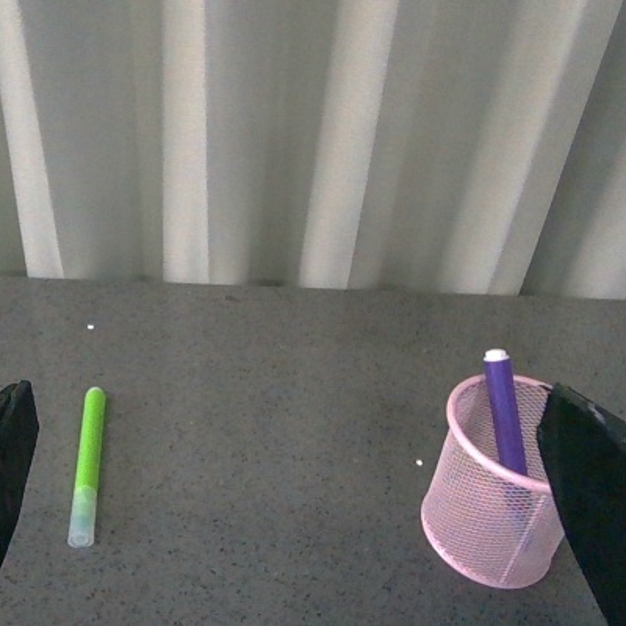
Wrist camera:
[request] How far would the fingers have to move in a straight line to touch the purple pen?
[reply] Measured from the fingertips, the purple pen is 31.7 cm away.
